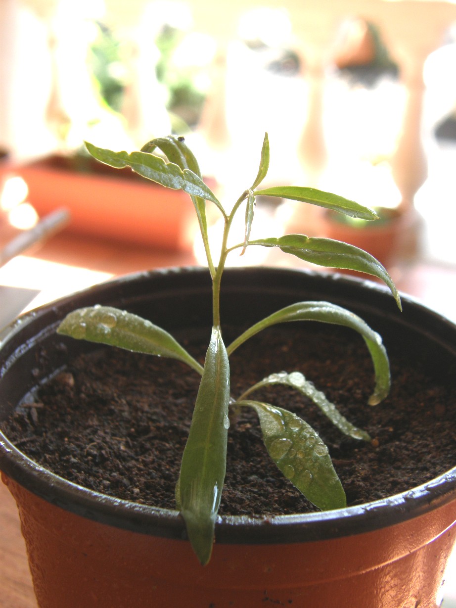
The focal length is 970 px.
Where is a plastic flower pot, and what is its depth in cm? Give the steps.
Location: (108, 203)
Opposite edges: (3, 168), (195, 230)
Size in the image = sqrt((195 - 3)^2 + (230 - 168)^2) = 202 px
Real size: about 30.7 cm
Distance from the camera = focal length * real size / size in the image = 970 * 30.7 / 202 = 147.4 cm
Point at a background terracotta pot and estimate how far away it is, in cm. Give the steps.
Location: (378, 233)
Opposite edges: (320, 227), (420, 238)
Size in the image = sqrt((420 - 320)^2 + (238 - 227)^2) = 101 px
Real size: about 14.7 cm
Distance from the camera = focal length * real size / size in the image = 970 * 14.7 / 101 = 141.2 cm
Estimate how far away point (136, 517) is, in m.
0.65
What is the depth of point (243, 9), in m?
1.49
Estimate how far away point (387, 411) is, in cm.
83.1
